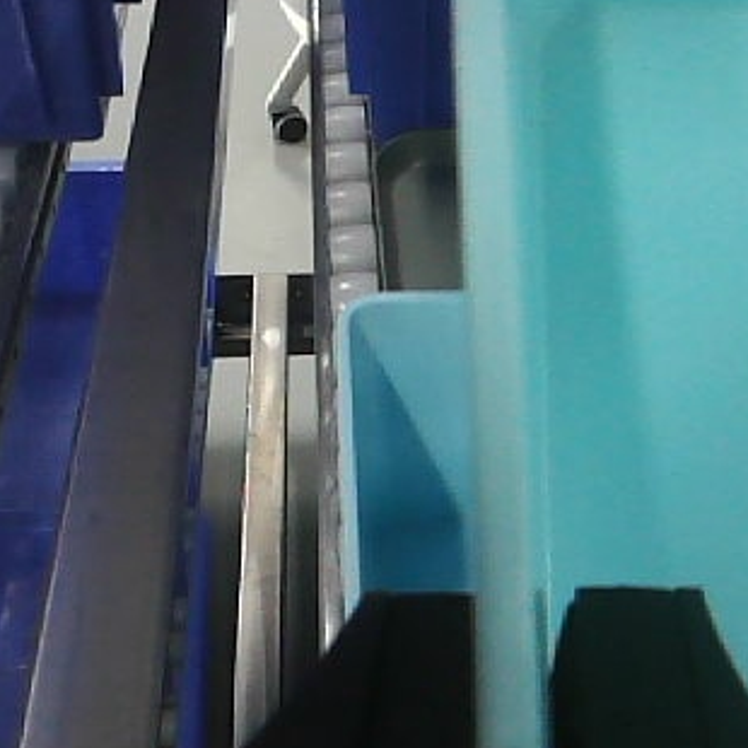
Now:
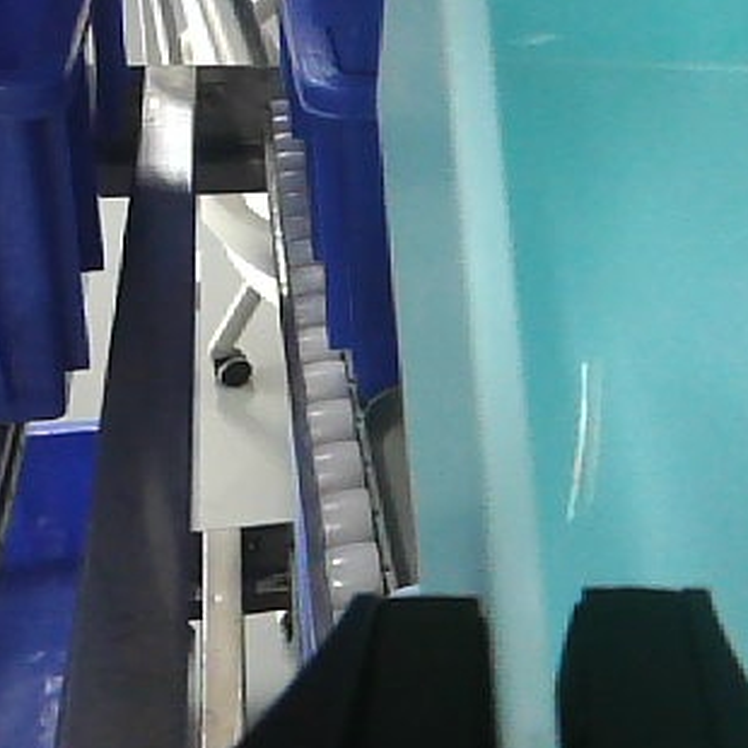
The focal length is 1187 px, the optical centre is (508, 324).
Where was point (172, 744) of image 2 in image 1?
[178, 419]
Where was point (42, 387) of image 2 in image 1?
[80, 109]
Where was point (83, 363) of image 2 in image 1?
[117, 90]
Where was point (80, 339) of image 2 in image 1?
[114, 66]
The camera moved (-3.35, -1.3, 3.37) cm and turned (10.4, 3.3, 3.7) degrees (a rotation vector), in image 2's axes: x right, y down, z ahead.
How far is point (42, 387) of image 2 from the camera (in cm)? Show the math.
Same point in image 1: (80, 109)
Lens distortion: small
Without the rotation = (80, 109) rotated by (-10.4, -3.3, -3.7) degrees = (1, 355)
Disparity in x = 1 - 42 = -41 px
Pixels from centre = 1 - 508 = -507 px
Depth = (focal length * move right - pixels from centre * move ahead) / disparity = (1187 * (-3.35) - (-507) * 3.37) / (-41) = (-3976.45 - (-1708.59)) / (-41) = -2267.86 / (-41) = 55.3 cm
